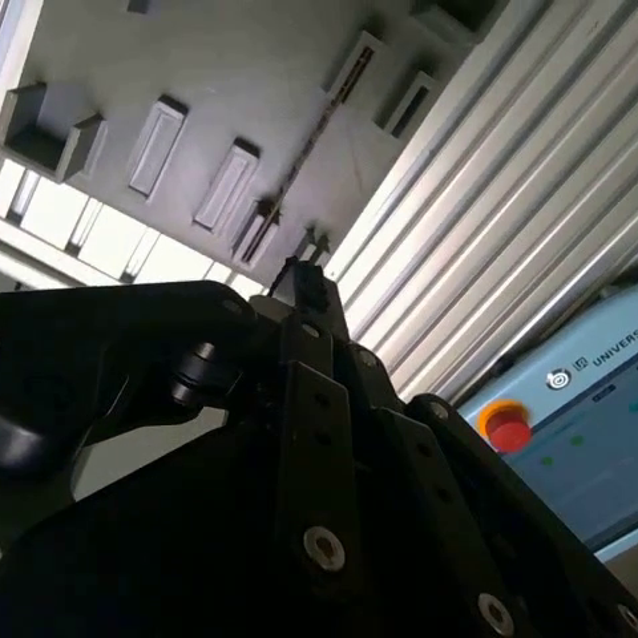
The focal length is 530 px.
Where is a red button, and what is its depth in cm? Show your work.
Pixel: (508, 431)
Edges: (501, 411), (514, 450)
Apparent span = √((514 − 501)² + (450 − 411)²) = 41 px
Actual span ≈ 3.0 cm
Distance from the camera = focal length × actual span ÷ apparent span = 530 × 3.0 ÷ 41 = 38.8 cm
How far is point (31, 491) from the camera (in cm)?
6.7
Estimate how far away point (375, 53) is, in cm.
28.3
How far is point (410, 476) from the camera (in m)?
0.083
